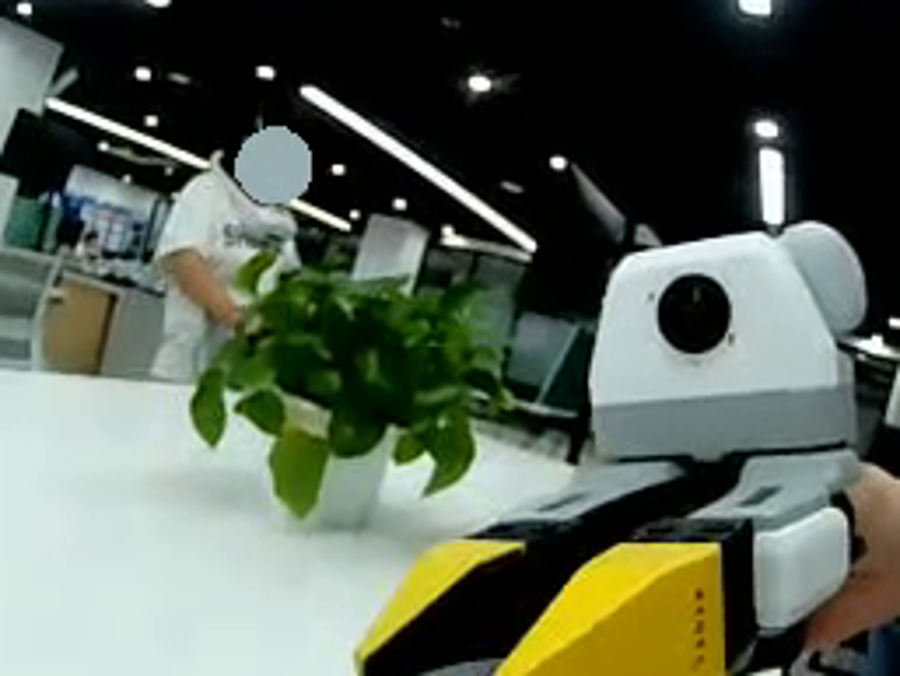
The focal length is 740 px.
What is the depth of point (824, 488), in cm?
15.0
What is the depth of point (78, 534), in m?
0.55
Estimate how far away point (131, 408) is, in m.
1.08
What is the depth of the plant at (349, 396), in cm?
78.5
